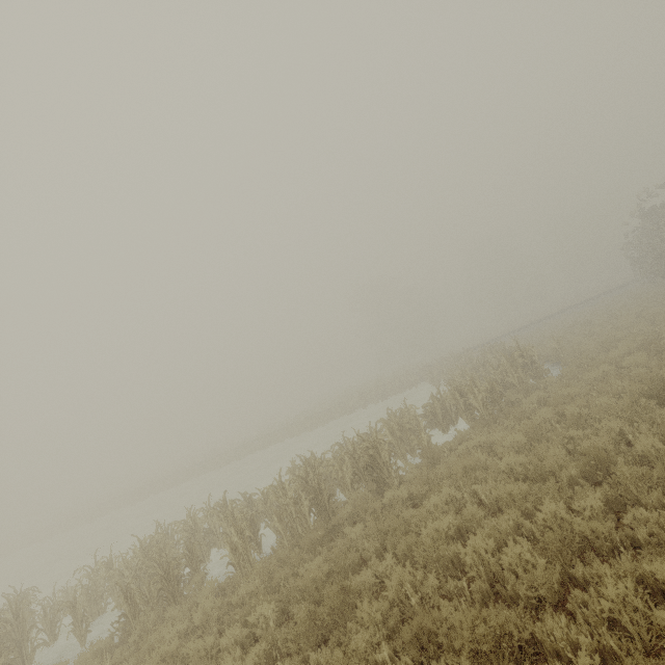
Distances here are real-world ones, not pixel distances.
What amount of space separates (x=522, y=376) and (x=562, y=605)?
1078 centimetres

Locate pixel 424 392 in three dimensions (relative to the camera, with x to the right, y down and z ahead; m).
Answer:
(7.72, 5.02, 27.92)

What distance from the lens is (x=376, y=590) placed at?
6035mm

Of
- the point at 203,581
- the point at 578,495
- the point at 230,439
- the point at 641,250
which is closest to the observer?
the point at 578,495

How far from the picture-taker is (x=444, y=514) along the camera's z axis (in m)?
6.77

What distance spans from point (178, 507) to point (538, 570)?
92.2 feet

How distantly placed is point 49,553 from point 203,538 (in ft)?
99.9

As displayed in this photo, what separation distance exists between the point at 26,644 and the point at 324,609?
30.3 feet

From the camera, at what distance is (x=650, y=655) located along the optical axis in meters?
3.37

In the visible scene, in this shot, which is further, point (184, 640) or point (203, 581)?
point (203, 581)

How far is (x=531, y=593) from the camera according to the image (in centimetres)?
427

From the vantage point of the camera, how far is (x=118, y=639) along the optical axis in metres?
7.82

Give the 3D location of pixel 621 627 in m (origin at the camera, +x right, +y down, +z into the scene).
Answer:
(3.14, 3.20, 3.61)

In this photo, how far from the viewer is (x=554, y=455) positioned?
7.30 metres

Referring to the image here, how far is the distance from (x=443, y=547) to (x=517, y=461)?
300 centimetres

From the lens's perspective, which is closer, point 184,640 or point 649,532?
point 649,532

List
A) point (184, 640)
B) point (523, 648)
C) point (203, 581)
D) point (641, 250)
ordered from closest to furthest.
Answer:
point (523, 648)
point (184, 640)
point (203, 581)
point (641, 250)

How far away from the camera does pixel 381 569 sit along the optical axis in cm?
607

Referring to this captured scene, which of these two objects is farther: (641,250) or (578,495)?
(641,250)

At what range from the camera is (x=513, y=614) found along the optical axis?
13.3 feet
